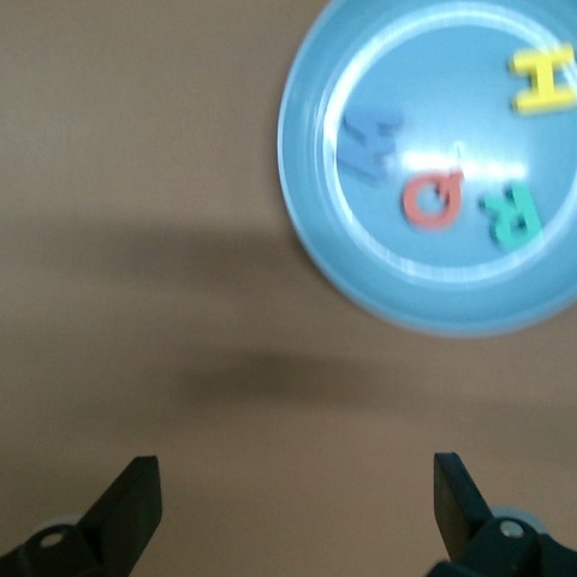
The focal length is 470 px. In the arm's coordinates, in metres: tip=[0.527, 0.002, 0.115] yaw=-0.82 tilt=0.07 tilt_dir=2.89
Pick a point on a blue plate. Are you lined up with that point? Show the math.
Blue plate: pixel (471, 147)
Spot straight below the gripper: (320, 357)
Error right in the image ≈ 0.085 m
Error up in the image ≈ 0.122 m
Image right, in the arm's axes = (cos(yaw), sin(yaw)) = (cos(-0.82), sin(-0.82)) = (0.682, -0.731)
Image up, in the arm's axes = (-sin(yaw), cos(yaw)) = (0.731, 0.682)
Move = error right * image right + error up * image up = 0.085 * (0.682, -0.731) + 0.122 * (0.731, 0.682) = (0.147, 0.021) m
New position = tip + move = (0.527, 0.002) + (0.147, 0.021) = (0.674, 0.023) m
Distance to move = sqrt(0.147^2 + 0.021^2) = 0.148 m
Lined up (within 0.02 m)? 0.148 >= 0.02, so no
